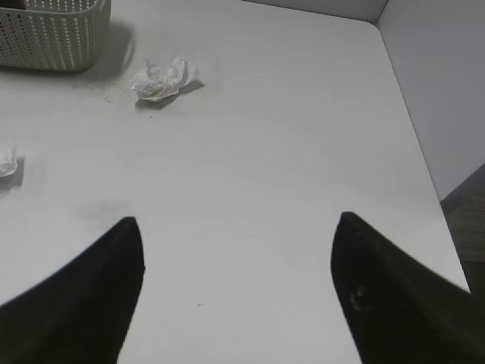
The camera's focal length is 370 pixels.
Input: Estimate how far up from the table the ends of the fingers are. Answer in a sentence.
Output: The tips are 233 mm up.
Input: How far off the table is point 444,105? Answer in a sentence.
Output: It's 60 mm up.
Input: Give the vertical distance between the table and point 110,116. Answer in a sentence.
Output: It's 0 mm up.
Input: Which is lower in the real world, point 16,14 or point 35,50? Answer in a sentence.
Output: It's point 35,50.
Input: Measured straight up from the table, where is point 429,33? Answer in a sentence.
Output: Its height is 87 mm.
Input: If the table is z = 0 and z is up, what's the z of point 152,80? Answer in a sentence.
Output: Its height is 32 mm.
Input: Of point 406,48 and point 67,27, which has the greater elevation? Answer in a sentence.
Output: Point 67,27 is higher.
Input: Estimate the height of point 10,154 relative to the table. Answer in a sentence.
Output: Its height is 23 mm.
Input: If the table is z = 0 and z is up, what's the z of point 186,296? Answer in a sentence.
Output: Its height is 0 mm.
